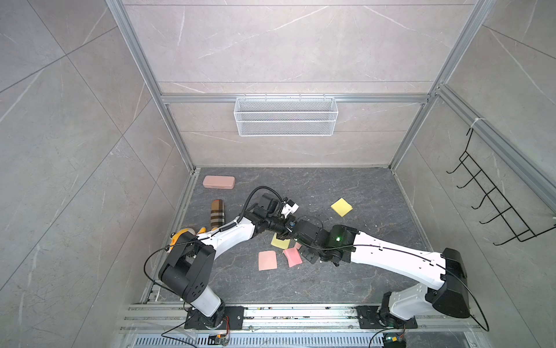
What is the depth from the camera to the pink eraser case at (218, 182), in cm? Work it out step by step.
Actual size ≈ 17.8 cm
Edges: (202, 182), (235, 182)
Size in the image = 235 − 202 = 33 px
Focal length ≈ 210 px
Depth = focal length × actual size / size in the image = 210 × 17.8 / 33 = 113.3 cm
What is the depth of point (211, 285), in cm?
82.6
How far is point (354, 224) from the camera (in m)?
1.008
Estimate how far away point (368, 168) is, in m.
1.235
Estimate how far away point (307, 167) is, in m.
1.236
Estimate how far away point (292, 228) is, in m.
0.750
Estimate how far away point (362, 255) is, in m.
0.479
